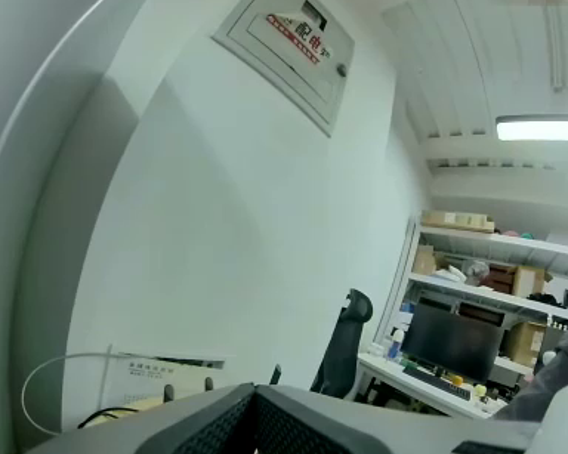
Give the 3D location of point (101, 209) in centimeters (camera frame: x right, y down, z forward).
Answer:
(-35.4, -5.1, 36.2)

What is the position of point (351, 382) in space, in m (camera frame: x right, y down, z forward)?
(0.433, 0.910, 1.119)

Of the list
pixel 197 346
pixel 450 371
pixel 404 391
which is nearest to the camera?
pixel 197 346

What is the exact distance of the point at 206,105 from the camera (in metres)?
0.501

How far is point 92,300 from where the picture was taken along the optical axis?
1.120 feet

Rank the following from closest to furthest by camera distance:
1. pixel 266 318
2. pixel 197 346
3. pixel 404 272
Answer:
pixel 197 346 < pixel 266 318 < pixel 404 272

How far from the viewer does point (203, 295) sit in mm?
509

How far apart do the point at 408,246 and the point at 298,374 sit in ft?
5.438

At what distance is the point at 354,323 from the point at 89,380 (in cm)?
123.3

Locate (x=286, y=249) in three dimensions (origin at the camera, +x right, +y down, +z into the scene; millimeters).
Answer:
(7, 67, 685)

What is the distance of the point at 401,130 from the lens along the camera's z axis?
1857 millimetres

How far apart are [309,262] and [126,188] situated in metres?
0.584

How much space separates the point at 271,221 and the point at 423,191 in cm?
235.1

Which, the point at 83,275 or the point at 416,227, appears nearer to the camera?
the point at 83,275

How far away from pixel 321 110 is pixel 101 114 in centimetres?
65.9

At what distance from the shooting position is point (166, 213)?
449mm

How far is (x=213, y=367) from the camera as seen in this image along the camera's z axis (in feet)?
1.713

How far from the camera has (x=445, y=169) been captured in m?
2.547

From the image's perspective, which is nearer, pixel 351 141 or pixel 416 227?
pixel 351 141

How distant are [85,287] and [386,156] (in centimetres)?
187.4

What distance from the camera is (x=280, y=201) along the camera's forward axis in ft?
2.165

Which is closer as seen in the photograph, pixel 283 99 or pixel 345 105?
pixel 283 99

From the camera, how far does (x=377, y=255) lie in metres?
1.628
